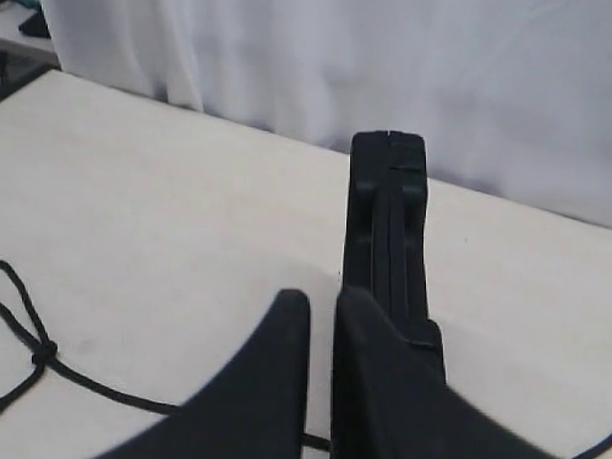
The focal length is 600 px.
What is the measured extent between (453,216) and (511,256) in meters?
0.083

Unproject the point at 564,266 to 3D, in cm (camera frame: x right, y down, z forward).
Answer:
(28.4, 4.0, 67.0)

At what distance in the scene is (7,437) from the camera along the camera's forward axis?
1.721 ft

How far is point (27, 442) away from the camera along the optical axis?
52.2 cm

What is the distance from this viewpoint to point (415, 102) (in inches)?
28.17

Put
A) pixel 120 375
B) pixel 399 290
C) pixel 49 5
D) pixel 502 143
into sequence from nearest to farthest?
pixel 399 290 → pixel 120 375 → pixel 502 143 → pixel 49 5

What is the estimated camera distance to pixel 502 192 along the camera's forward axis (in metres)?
0.748

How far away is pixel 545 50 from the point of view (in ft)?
1.996

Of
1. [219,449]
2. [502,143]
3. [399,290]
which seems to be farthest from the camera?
[502,143]

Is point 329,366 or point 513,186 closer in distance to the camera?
point 329,366

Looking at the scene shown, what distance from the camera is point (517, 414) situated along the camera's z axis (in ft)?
1.791

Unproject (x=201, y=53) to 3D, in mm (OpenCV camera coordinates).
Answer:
(-142, -239, 807)

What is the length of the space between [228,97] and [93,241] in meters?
0.281

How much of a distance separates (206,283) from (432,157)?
32.4cm

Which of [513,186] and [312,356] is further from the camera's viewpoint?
[513,186]

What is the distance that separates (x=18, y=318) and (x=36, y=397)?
0.316 ft

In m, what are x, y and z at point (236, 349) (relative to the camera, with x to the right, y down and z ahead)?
(-0.066, 0.115, 0.589)

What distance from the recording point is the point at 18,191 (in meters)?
0.748

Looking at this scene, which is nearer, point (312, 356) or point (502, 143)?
point (312, 356)

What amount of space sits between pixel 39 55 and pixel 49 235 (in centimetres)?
47.7

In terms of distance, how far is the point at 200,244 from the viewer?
2.256 ft

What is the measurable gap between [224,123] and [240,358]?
795 mm

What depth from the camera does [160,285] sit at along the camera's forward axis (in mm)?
643
